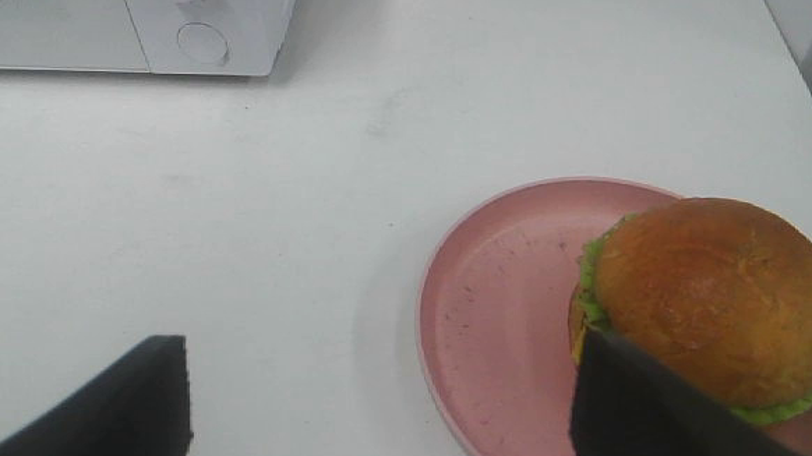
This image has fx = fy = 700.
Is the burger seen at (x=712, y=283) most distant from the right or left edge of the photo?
Left
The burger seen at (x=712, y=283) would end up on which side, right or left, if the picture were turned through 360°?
Right
